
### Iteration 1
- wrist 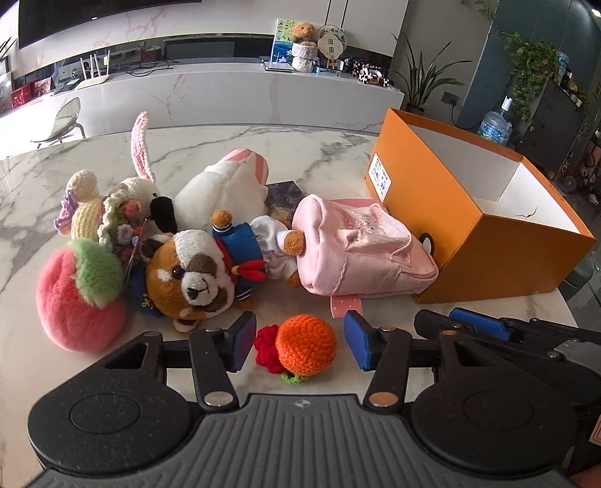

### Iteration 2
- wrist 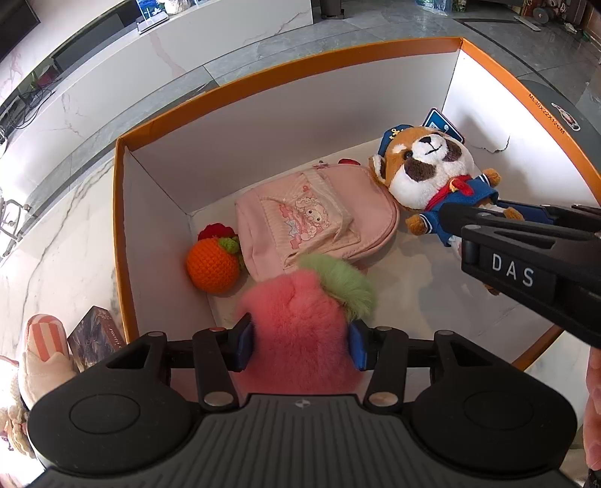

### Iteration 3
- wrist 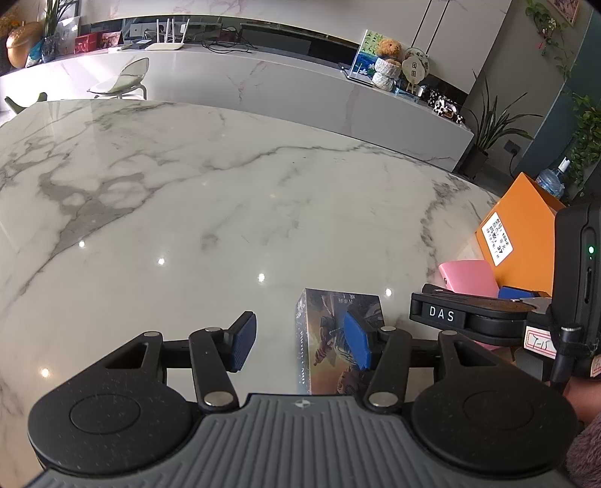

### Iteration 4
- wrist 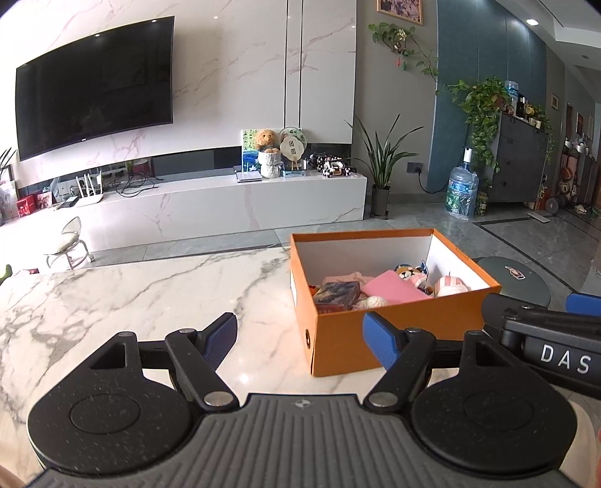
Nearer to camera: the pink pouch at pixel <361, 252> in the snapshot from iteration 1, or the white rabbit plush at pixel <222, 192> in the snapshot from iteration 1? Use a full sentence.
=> Weighing the pink pouch at pixel <361, 252> in the snapshot from iteration 1 against the white rabbit plush at pixel <222, 192> in the snapshot from iteration 1 for camera distance, the nearer is the pink pouch.
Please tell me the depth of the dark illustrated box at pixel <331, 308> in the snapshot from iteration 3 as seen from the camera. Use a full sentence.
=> The dark illustrated box at pixel <331, 308> in the snapshot from iteration 3 sits 7.1 in from the camera.
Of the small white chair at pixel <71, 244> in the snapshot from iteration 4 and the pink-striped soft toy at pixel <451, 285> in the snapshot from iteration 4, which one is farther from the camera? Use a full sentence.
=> Between the small white chair at pixel <71, 244> in the snapshot from iteration 4 and the pink-striped soft toy at pixel <451, 285> in the snapshot from iteration 4, the one that lies farther from the camera is the small white chair.
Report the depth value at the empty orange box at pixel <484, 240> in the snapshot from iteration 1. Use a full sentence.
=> The range from the camera to the empty orange box at pixel <484, 240> in the snapshot from iteration 1 is 7.6 in.
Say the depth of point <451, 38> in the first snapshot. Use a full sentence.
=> Measured from the camera, point <451, 38> in the first snapshot is 52.6 in away.
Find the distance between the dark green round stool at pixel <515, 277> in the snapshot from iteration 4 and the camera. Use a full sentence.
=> As far as I can tell, the dark green round stool at pixel <515, 277> in the snapshot from iteration 4 is 22.2 in from the camera.
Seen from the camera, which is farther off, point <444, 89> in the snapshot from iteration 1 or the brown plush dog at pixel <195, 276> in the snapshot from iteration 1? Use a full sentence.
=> Depth comparison of point <444, 89> in the snapshot from iteration 1 and the brown plush dog at pixel <195, 276> in the snapshot from iteration 1: the farther is point <444, 89> in the snapshot from iteration 1.
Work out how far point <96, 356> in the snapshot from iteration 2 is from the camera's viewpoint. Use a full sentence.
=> Point <96, 356> in the snapshot from iteration 2 appears at a camera distance of 7.4 in.
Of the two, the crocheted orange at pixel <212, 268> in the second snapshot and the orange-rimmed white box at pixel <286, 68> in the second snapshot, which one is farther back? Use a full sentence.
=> Looking at the crocheted orange at pixel <212, 268> in the second snapshot and the orange-rimmed white box at pixel <286, 68> in the second snapshot, the one further back is the crocheted orange.
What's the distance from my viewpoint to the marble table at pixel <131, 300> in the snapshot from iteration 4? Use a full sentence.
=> From the lens, the marble table at pixel <131, 300> in the snapshot from iteration 4 is about 18.7 in away.
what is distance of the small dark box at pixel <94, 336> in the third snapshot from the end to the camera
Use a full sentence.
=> The small dark box at pixel <94, 336> in the third snapshot from the end is at a depth of 7.7 in.
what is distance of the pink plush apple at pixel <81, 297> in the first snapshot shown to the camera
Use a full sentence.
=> Relative to the camera, the pink plush apple at pixel <81, 297> in the first snapshot shown sits at a depth of 5.6 in.
